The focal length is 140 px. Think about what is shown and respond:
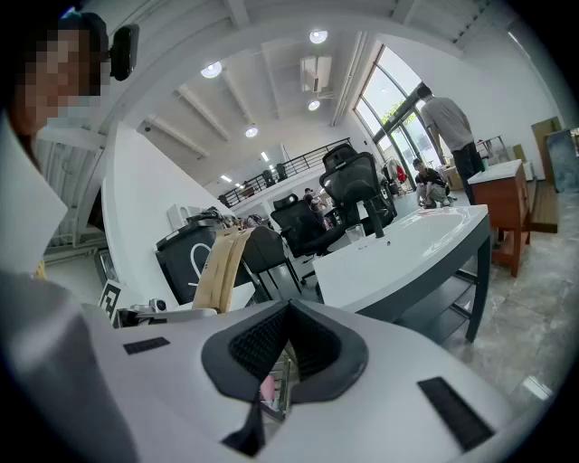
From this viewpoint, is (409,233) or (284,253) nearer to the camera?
(409,233)

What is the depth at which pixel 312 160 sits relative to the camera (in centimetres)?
564.5

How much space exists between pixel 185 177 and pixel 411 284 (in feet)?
12.998

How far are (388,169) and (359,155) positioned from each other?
15.159ft

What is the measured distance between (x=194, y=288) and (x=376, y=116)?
20.217ft

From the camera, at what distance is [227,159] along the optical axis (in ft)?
17.769

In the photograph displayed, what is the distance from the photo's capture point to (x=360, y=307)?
0.855ft

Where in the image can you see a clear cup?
(353, 234)

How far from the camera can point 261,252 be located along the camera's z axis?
1232 mm

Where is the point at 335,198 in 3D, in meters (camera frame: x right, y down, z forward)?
(0.419, -0.321, 1.237)

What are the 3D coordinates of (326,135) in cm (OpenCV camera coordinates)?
(166.8, -460.0, 555.4)

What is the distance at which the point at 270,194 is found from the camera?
5.641 m

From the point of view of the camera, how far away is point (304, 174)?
18.421ft

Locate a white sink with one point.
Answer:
(407, 245)

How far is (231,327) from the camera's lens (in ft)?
0.212

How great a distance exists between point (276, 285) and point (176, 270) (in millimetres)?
1143

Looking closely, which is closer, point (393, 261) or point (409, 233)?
point (393, 261)

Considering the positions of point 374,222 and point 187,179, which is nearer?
point 374,222

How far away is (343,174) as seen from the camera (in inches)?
42.77
